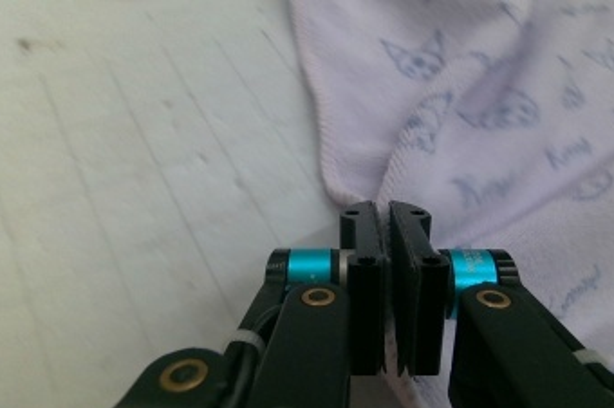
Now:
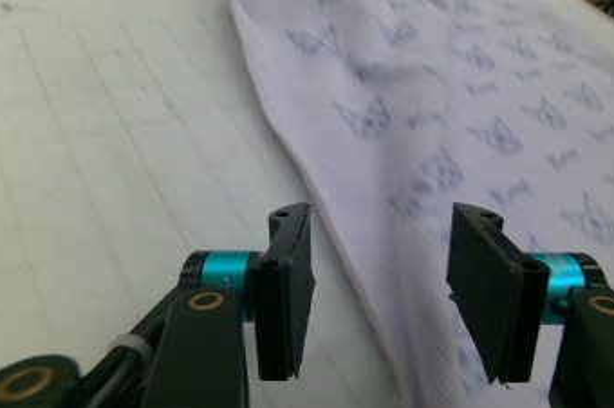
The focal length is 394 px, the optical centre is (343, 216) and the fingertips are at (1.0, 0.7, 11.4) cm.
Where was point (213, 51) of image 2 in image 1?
[287, 85]
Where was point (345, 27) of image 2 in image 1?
[455, 32]
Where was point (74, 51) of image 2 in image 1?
[113, 105]
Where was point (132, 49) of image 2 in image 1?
[186, 96]
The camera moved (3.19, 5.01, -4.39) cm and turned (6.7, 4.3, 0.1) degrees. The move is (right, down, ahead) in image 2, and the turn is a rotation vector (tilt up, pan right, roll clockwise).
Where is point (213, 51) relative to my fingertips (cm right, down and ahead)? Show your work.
Same point in image 1: (287, 85)
Lens distortion: small
Corrected for the turn = (287, 85) rotated by (-6.7, -4.3, -0.1) degrees = (258, 133)
Disparity in y = 133 - 51 = 82 px
Pixels from centre = 133 - 216 = -83 px
Depth = (focal length * move down - pixels from centre * move ahead) / disparity = (394 * 5.01 - (-83) * (-4.39)) / 82 = (1973.94 - 364.37) / 82 = 1609.57 / 82 = 19.6 cm
Right of the camera = (x - centre x) * depth / focal length = (213 - 343) * 19.6 / 394 = -6.5 cm
Down from the camera = (y - centre y) * depth / focal length = (51 - 216) * 19.6 / 394 = -8.2 cm
Offset = (right, down, depth) - fingertips = (-6.5, -8.2, 19.6) - (1.0, 0.7, 11.4) = (-7.5, -8.9, 8.2) cm
If I closed now, would that point be between the fingertips? no
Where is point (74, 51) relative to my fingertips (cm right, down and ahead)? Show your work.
Same point in image 1: (113, 105)
Lens distortion: small
Corrected for the turn = (113, 105) rotated by (-6.7, -4.3, -0.1) degrees = (78, 150)
Disparity in y = 150 - 51 = 99 px
Pixels from centre = 150 - 216 = -66 px
Depth = (focal length * move down - pixels from centre * move ahead) / disparity = (394 * 5.01 - (-66) * (-4.39)) / 99 = (1973.94 - 289.74) / 99 = 1684.2 / 99 = 17.0 cm
Right of the camera ≈ -11.8 cm
Down from the camera ≈ -7.2 cm
Offset = (right, down, depth) - fingertips = (-11.8, -7.2, 17.0) - (1.0, 0.7, 11.4) = (-12.8, -7.9, 5.6) cm
If I closed now, would that point be between the fingertips? no
